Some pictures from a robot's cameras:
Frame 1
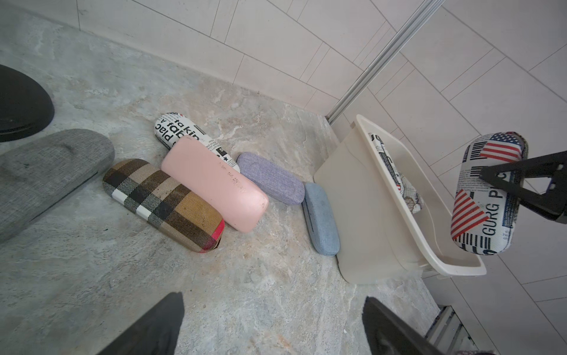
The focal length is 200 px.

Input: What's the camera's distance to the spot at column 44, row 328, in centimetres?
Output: 17.2 cm
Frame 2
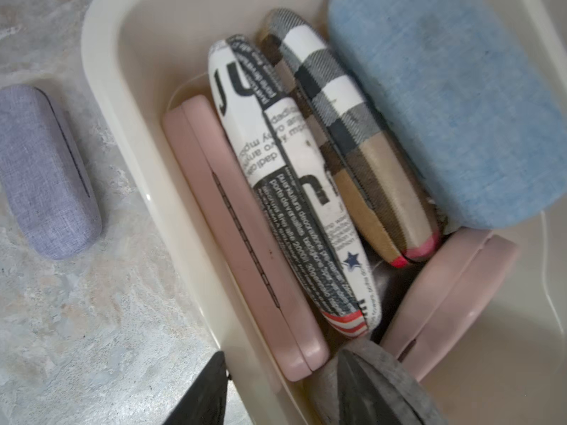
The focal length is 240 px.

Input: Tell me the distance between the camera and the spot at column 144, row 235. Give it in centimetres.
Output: 25.7 cm
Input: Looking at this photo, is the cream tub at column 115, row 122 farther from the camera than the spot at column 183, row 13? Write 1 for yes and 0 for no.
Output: 0
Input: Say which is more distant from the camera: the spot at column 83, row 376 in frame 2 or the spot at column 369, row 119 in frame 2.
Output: the spot at column 83, row 376 in frame 2
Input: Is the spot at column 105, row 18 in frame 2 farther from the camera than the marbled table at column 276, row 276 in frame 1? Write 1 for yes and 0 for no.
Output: 0
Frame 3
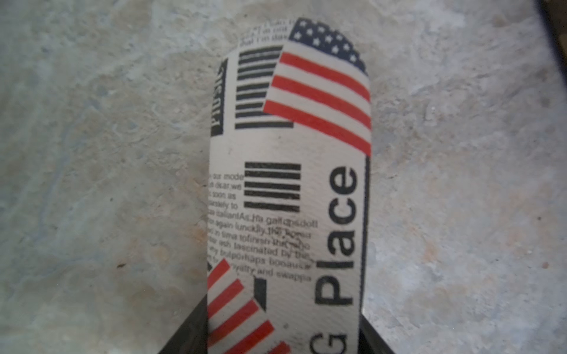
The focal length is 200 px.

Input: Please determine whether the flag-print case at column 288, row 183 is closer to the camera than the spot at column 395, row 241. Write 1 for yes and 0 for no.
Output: 1
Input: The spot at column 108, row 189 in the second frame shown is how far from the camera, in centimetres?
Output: 25.8 cm
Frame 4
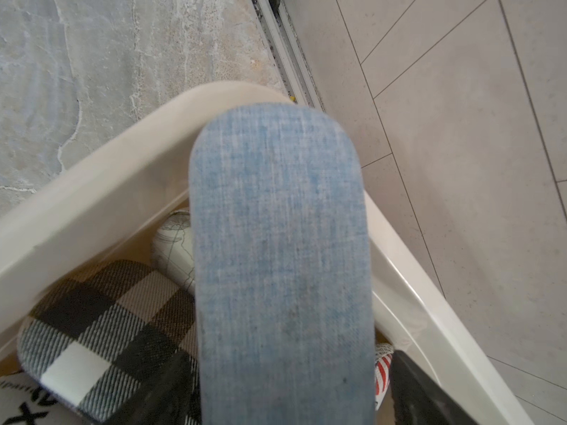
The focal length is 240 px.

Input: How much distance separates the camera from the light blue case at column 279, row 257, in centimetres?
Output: 6.7 cm
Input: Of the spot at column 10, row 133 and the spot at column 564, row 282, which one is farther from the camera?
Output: the spot at column 10, row 133
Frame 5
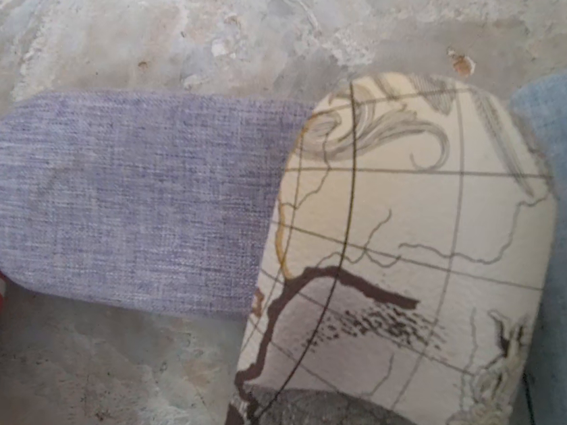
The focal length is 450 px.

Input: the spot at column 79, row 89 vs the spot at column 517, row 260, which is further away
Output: the spot at column 79, row 89
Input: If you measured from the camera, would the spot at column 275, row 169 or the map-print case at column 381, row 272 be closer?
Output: the map-print case at column 381, row 272
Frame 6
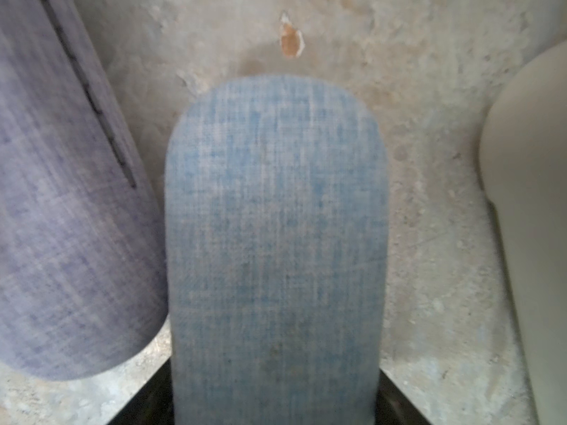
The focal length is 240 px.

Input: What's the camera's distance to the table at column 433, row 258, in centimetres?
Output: 10.3 cm
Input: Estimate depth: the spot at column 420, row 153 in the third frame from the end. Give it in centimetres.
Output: 23.9 cm
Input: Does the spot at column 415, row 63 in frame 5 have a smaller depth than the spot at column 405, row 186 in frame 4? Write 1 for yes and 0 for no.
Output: 1
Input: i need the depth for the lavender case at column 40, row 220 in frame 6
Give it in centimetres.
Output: 5.2 cm
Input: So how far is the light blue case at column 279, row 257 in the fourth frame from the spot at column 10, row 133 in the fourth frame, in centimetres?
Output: 30.2 cm
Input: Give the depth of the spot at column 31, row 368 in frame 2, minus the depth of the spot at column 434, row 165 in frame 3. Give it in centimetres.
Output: 12.5 cm
